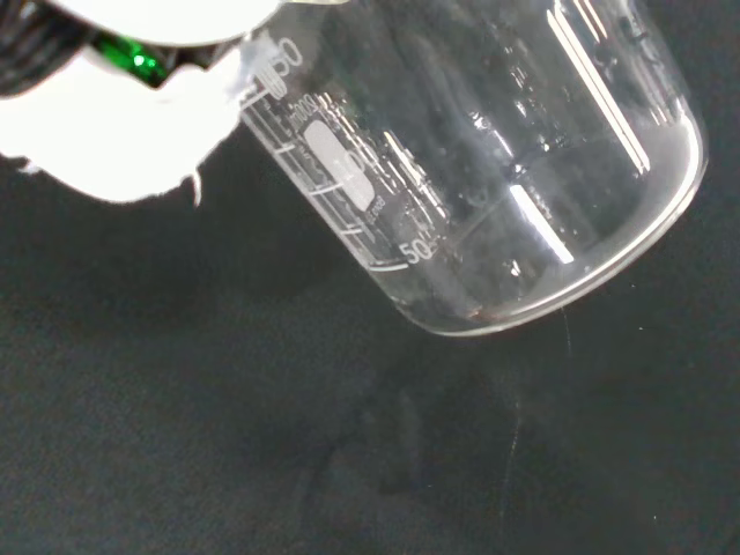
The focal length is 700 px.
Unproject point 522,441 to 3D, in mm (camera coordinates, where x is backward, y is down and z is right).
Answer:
(-335, 77, 70)

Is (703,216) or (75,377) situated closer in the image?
(75,377)

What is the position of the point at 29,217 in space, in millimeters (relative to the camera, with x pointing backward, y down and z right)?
(-247, -21, -119)

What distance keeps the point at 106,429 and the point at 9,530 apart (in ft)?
0.156

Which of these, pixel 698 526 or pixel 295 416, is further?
pixel 698 526

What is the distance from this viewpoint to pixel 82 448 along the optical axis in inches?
10.30

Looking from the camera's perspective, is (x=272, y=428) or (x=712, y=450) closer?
(x=272, y=428)

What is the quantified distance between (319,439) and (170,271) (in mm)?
94

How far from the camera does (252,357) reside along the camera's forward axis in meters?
0.282

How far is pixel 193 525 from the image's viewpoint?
28.0cm

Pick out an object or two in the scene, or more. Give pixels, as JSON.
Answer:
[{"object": "handheld beaker", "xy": [486, 172]}]

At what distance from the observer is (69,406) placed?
258 mm

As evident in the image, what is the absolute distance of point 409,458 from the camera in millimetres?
313

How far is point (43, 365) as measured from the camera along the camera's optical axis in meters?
0.254

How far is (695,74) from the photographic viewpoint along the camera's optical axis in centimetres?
34.9

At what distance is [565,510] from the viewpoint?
13.75 inches

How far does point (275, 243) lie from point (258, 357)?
46mm

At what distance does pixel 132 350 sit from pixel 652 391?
253mm
